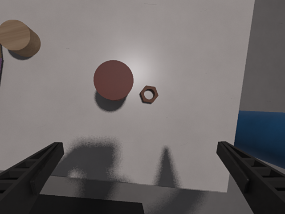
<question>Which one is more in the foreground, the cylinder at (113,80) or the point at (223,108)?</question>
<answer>The cylinder at (113,80)</answer>
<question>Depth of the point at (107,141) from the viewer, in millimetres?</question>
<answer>228 mm</answer>
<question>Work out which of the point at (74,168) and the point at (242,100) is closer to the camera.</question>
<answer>The point at (74,168)</answer>
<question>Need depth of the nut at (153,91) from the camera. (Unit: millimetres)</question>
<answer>225 mm</answer>
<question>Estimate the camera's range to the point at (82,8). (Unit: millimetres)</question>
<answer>223 mm</answer>
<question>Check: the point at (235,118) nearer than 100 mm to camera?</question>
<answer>Nope</answer>
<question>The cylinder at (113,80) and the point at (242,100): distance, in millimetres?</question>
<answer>918 mm</answer>
